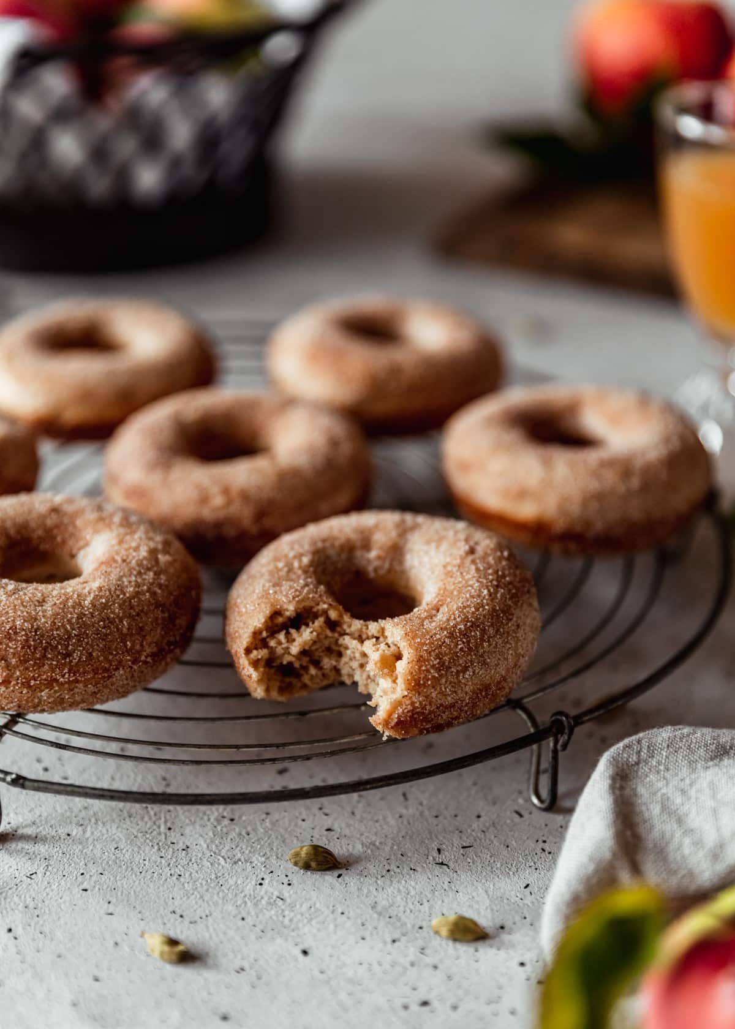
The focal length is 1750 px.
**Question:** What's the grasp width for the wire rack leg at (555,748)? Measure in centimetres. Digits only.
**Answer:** 0.9

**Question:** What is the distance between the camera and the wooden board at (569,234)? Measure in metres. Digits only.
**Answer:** 0.760

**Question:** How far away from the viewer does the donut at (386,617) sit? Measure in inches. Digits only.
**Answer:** 19.2

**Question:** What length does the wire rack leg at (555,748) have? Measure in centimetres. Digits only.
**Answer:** 2.6

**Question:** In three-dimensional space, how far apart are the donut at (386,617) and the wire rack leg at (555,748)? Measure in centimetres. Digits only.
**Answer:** 6.6

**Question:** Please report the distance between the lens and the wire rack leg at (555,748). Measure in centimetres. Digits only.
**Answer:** 44.8

